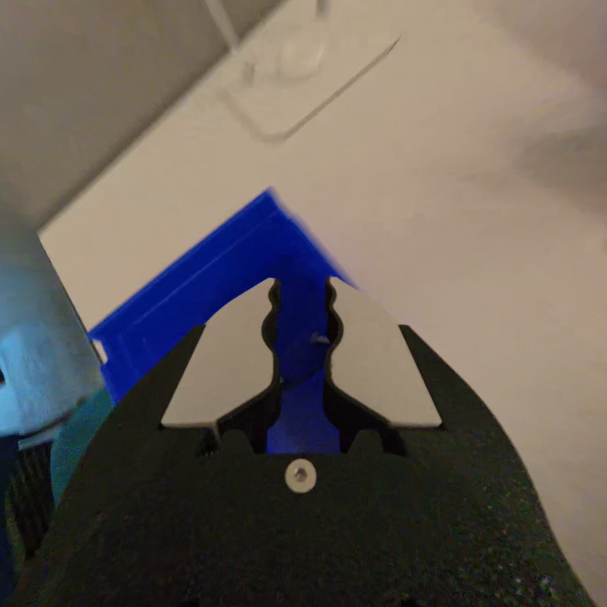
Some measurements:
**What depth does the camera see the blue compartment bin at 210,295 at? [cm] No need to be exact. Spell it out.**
twenty-eight centimetres

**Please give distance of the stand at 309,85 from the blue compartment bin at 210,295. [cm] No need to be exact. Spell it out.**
thirty-one centimetres

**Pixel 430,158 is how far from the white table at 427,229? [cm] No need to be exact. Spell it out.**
nine centimetres

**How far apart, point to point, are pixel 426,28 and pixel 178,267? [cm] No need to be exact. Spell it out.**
forty-three centimetres

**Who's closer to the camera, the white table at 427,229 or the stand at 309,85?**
the white table

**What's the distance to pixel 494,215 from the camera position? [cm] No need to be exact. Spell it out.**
twenty-seven centimetres

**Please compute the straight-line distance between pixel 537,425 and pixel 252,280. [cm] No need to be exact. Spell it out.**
thirty-one centimetres

